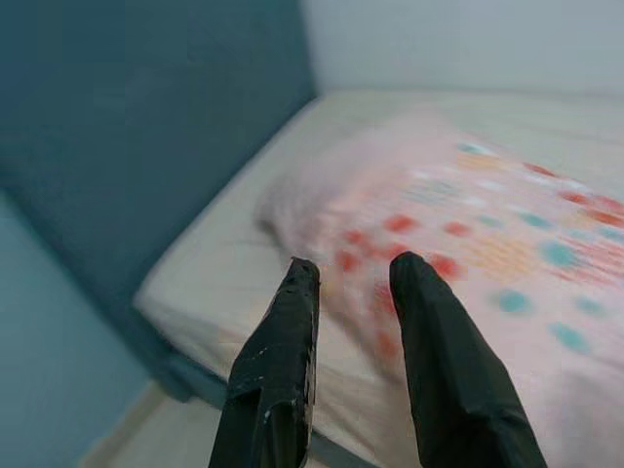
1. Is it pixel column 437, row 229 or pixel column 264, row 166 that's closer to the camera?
Pixel column 437, row 229
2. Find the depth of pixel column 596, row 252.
About 36.9 centimetres
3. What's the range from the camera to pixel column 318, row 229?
About 56.4 centimetres
